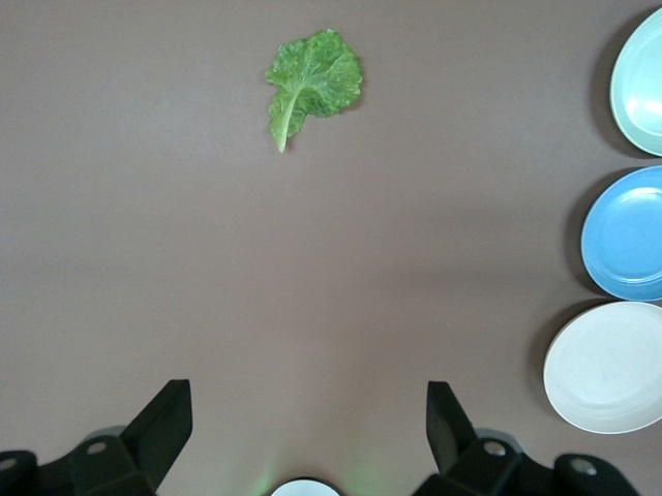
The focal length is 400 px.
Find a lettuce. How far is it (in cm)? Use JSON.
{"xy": [316, 69], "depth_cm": 54.4}
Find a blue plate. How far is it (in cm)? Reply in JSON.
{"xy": [622, 235], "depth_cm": 58.1}
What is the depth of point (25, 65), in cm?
57.3
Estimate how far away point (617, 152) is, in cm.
56.7
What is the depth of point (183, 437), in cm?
14.3
